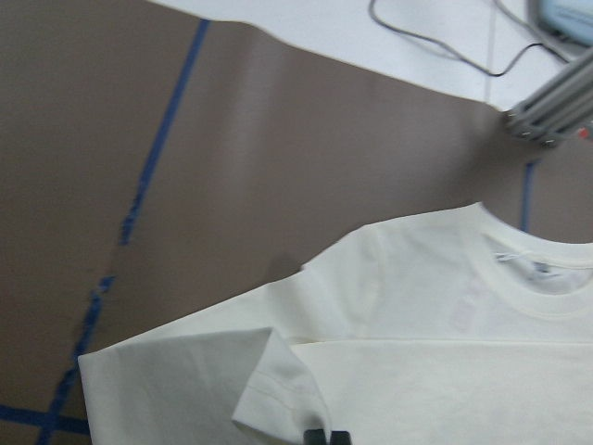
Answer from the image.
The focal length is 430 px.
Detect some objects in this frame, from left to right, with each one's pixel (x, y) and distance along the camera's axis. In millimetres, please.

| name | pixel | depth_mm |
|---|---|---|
| blue tape | [23, 416] | 321 |
| blue tape | [50, 422] | 324 |
| blue tape | [527, 188] | 489 |

